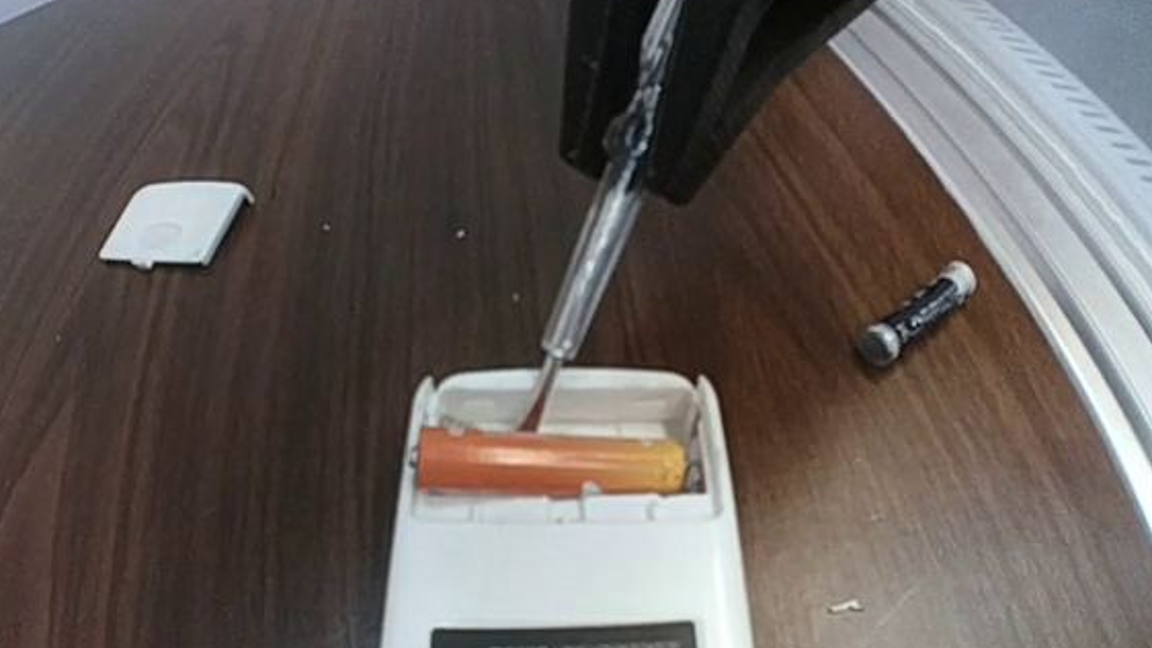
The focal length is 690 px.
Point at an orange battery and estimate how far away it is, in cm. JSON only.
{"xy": [554, 462], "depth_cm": 10.7}
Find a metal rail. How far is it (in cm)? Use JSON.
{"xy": [1056, 240], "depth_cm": 17.8}
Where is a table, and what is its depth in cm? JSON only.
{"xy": [134, 528], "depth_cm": 13.7}
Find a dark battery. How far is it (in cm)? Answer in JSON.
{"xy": [913, 314], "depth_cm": 15.1}
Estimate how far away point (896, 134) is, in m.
0.212
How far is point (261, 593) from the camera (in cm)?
12.7
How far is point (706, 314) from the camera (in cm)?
16.5
